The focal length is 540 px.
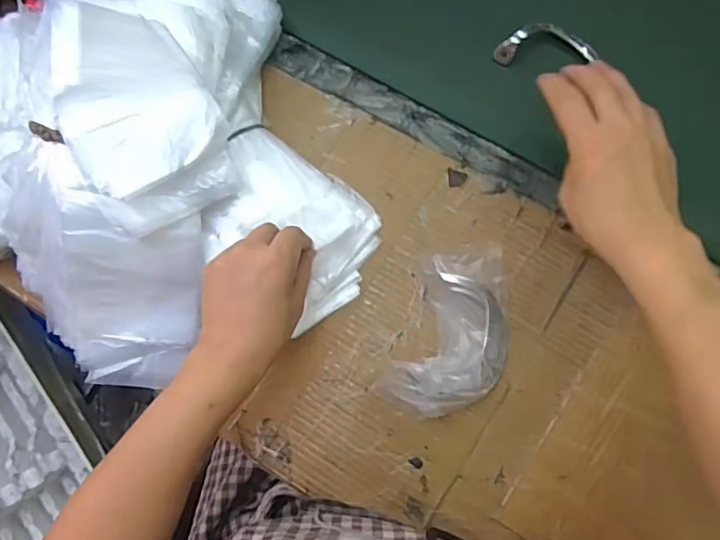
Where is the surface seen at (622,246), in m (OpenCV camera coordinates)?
(0.178, -0.015, 0.378)

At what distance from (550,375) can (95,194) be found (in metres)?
0.40

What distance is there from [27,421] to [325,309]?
0.48 metres

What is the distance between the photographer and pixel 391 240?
499 mm

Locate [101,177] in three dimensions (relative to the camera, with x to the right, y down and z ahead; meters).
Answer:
(-0.195, -0.070, 0.404)

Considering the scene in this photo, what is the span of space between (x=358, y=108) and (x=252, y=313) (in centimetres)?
24.7

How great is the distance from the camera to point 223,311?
37.7 centimetres

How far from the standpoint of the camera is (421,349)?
47.8 cm

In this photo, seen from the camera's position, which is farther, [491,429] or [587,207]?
[491,429]

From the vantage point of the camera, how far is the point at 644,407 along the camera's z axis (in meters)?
0.46

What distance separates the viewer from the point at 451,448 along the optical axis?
46.0 centimetres

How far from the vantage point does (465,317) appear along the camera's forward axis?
465 millimetres

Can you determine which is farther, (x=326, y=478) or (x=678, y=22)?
(x=678, y=22)

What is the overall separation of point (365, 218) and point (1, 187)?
0.991 feet

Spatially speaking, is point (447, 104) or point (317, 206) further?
point (447, 104)

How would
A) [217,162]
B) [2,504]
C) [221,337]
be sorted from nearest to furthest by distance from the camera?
1. [221,337]
2. [217,162]
3. [2,504]

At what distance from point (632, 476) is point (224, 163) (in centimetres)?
42.1

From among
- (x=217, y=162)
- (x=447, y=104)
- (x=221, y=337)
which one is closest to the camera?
(x=221, y=337)

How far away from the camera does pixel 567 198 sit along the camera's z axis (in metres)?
0.41

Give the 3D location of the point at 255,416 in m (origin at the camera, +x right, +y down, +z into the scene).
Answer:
(-0.094, 0.131, 0.475)

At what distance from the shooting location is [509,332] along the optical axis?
47.1 cm

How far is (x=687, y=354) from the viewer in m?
0.35

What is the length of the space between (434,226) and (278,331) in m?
0.19
